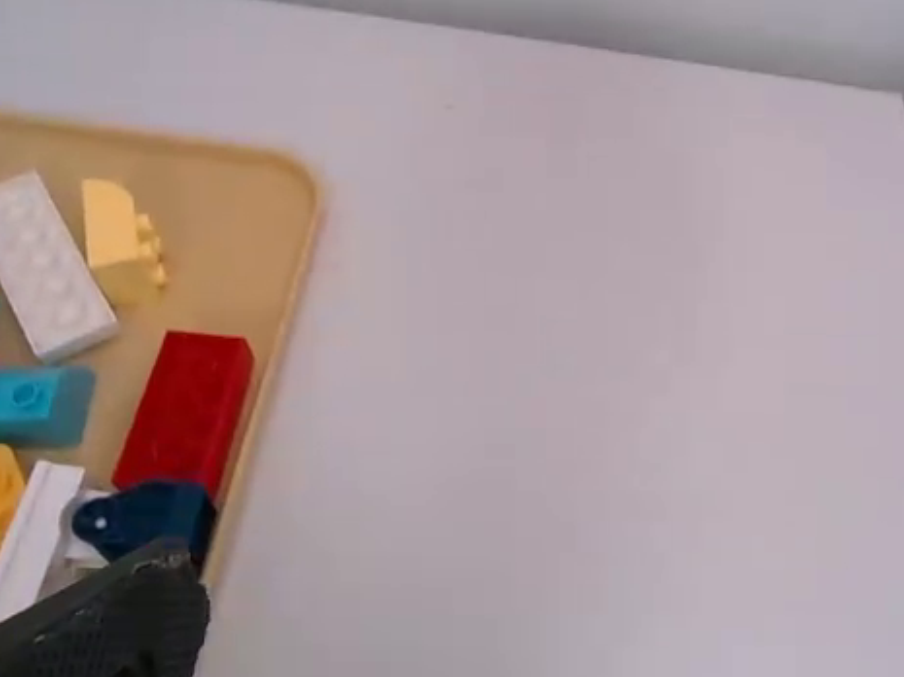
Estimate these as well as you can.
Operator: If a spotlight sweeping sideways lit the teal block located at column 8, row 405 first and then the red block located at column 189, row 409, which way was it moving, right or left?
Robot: right
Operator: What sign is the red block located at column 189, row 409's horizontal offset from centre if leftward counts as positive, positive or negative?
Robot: positive
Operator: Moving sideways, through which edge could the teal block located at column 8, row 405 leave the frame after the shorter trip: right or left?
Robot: left
